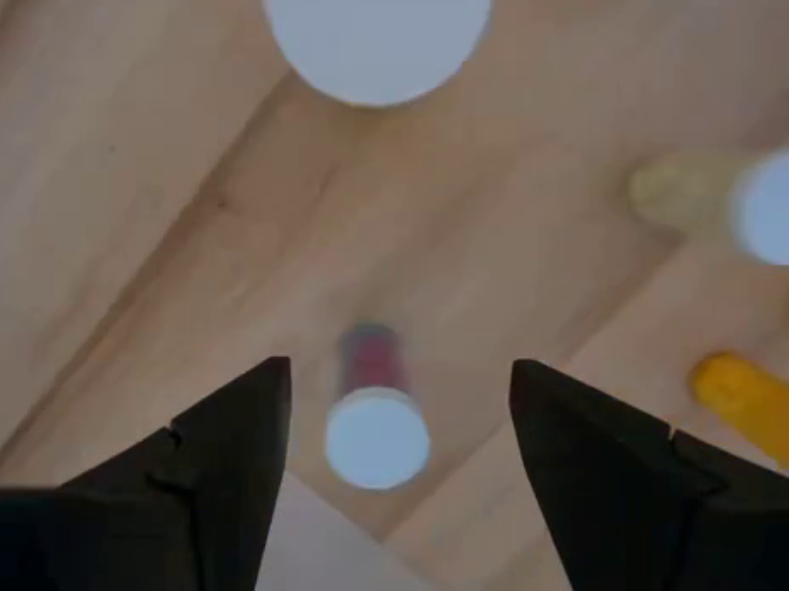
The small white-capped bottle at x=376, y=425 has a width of 0.02 m.
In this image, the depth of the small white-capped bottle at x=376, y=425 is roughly 0.14 m.
